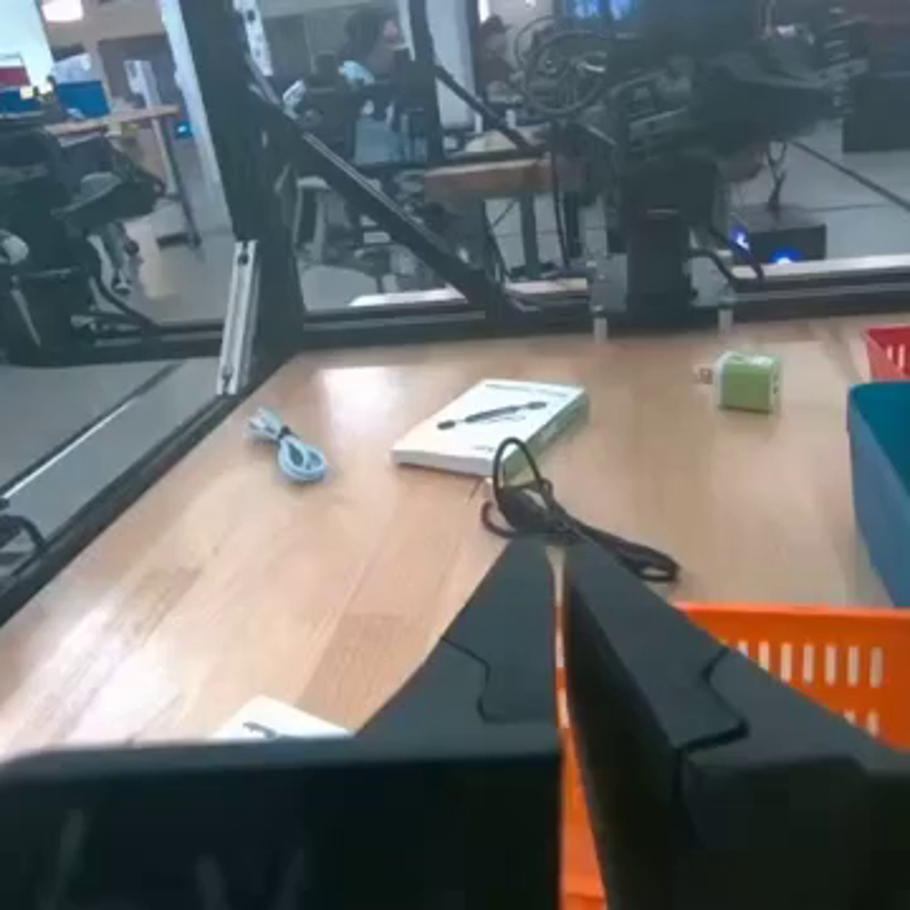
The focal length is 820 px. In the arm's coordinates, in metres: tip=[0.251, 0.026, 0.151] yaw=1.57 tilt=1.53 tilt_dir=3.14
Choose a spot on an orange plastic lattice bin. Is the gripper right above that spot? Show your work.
Orange plastic lattice bin: at (868, 658)
Going straight down, the gripper lands: below the picture
Offset right in the picture ≈ 0.095 m
Offset up in the picture ≈ 0.123 m
Picture right, in the arm's axes = (cos(yaw), sin(yaw)) = (cos(1.57), sin(1.57)) = (0.001, 1.000)
Picture up, in the arm's axes = (-sin(yaw), cos(yaw)) = (-1.000, 0.001)
Move = offset right * picture right + offset up * picture up = 0.095 * (0.001, 1.000) + 0.123 * (-1.000, 0.001) = (-0.123, 0.095) m
Target = tip + move = (0.251, 0.026) + (-0.123, 0.095) = (0.128, 0.121) m
Distance to move = sqrt((-0.123)^2 + 0.095^2) = 0.155 m
Lined up (within 0.02 m)? 0.155 >= 0.02, so no
